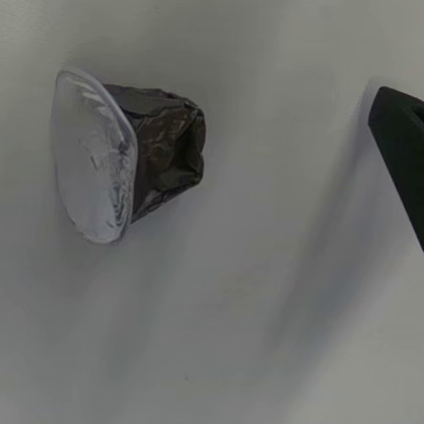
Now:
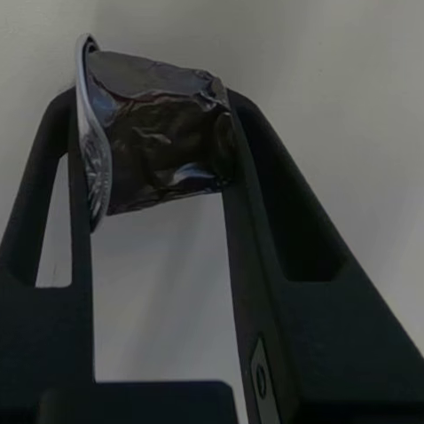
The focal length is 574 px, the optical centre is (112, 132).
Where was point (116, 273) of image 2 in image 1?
[36, 291]
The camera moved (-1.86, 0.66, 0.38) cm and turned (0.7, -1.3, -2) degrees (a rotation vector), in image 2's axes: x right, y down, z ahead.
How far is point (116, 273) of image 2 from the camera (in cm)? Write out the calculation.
Match in image 1: (36, 291)
Lens distortion: small
With the camera's turn undone = (36, 291) rotated by (-0.7, 1.3, 2) degrees = (43, 296)
Disparity in x = 43 - 116 = -73 px
Pixels from centre = 43 - 112 = -69 px
Depth = (focal length * move right - pixels from centre * move ahead) / disparity = (574 * (-1.86) - (-69) * 0.38) / (-73) = (-1067.64 - (-26.22)) / (-73) = -1041.42 / (-73) = 14.3 cm
